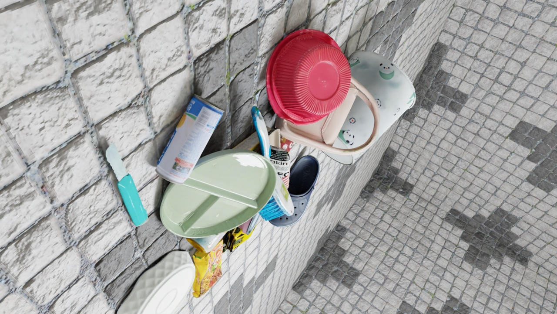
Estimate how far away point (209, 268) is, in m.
0.95
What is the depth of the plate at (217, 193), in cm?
74.7
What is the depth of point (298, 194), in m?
1.20
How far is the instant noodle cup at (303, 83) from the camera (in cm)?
78.5
